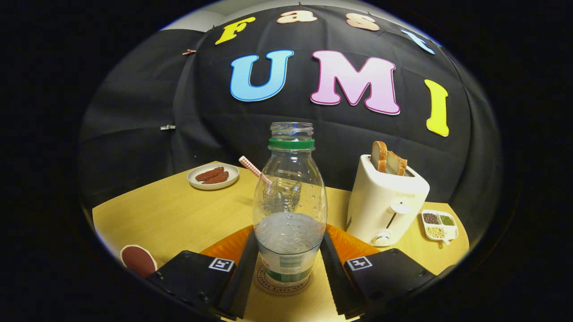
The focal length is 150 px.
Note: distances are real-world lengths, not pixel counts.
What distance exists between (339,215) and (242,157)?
0.927ft

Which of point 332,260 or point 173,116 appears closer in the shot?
point 332,260

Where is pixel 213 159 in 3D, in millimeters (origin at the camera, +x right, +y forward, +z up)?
(-441, 753, 48)

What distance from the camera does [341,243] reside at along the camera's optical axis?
0.10 meters

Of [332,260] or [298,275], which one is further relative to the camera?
[298,275]

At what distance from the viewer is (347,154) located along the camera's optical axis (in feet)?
1.68

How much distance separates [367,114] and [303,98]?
0.802ft

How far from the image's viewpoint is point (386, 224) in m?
0.19

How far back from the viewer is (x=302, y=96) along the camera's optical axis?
0.49 meters

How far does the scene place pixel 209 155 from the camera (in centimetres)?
75.1

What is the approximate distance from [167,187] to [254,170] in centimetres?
42.5

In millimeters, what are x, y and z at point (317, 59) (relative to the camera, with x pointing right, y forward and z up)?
(102, 418, 486)

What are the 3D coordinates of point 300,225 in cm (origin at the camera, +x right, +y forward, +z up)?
(0.7, 9.8, -4.8)

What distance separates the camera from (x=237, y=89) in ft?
1.84

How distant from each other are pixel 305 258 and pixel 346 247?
0.04 m

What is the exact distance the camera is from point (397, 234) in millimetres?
195

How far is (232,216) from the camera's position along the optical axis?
31.2 cm

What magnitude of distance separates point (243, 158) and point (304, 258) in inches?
7.77

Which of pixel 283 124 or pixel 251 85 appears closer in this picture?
pixel 283 124

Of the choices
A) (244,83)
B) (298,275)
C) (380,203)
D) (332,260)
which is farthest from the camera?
(244,83)

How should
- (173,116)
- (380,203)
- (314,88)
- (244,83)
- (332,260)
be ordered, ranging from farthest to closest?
(173,116) > (244,83) > (314,88) > (380,203) > (332,260)

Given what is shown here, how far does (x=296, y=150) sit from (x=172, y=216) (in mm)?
381

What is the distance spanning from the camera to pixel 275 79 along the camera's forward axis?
0.50 meters
